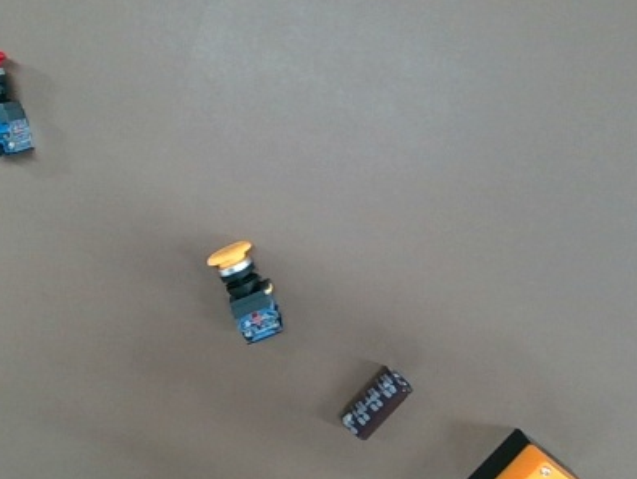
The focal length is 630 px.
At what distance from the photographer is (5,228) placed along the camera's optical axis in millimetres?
517

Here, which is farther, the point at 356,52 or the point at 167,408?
the point at 167,408

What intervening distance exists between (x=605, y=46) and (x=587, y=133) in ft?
0.220

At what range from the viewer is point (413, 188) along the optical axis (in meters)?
0.529

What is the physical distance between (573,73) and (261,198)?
267 millimetres

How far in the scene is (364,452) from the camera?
1.845 ft

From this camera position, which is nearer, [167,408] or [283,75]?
[283,75]

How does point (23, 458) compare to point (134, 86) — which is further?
point (23, 458)

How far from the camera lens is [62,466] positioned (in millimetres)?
552

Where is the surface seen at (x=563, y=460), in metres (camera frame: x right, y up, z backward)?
(0.222, -0.201, -0.572)

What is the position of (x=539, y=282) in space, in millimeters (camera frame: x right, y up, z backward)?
(186, -37, -547)

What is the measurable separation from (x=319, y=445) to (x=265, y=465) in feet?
0.173

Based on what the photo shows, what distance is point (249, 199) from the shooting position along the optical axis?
52.4cm

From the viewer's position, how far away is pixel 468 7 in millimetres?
510

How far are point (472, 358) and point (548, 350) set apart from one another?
0.216ft

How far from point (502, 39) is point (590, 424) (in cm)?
34.1

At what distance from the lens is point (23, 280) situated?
1.721 ft

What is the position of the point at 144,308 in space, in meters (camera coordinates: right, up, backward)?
(-0.152, -0.060, -0.533)

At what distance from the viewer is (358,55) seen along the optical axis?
0.511 meters

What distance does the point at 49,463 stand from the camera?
1.807 ft

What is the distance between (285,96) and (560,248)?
0.262 meters
